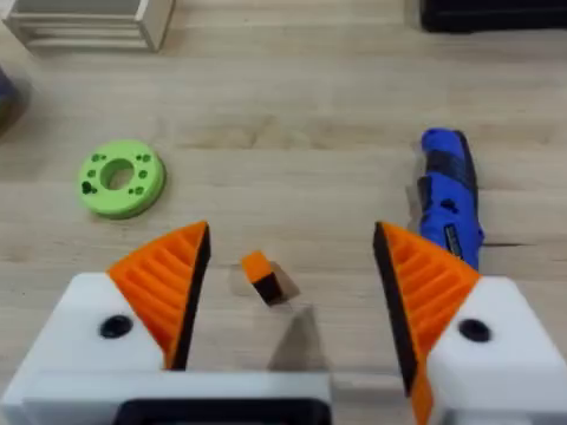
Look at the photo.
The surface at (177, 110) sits 0.509 m from the camera.
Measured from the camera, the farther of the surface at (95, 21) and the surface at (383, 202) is the surface at (95, 21).
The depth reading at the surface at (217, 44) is 0.543 m.
